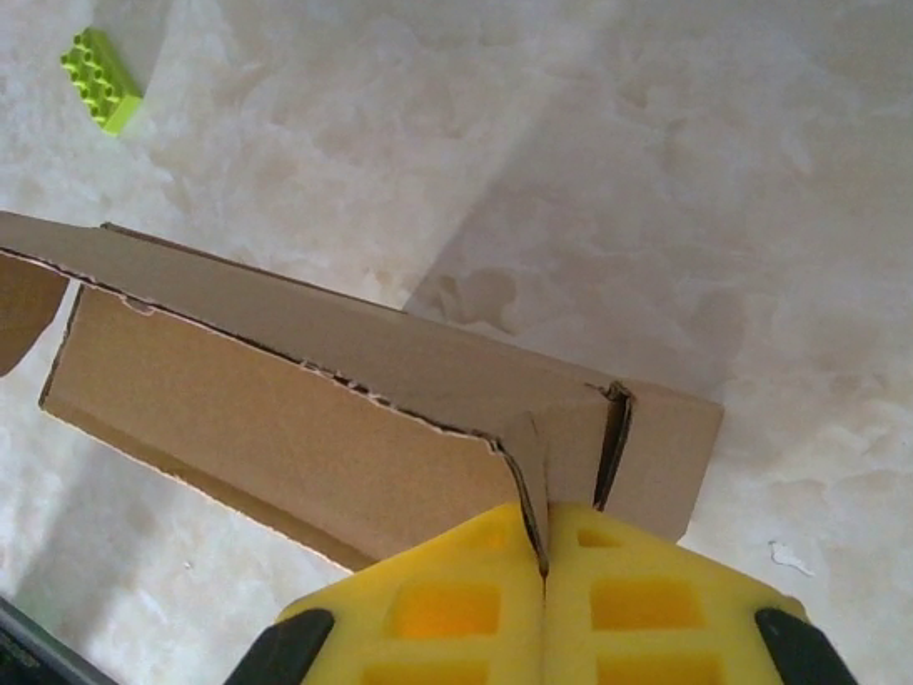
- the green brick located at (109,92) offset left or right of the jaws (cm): left by 25
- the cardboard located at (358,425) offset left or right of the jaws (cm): left by 4
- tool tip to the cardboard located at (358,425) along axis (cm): 4
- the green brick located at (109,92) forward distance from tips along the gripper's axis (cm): 34
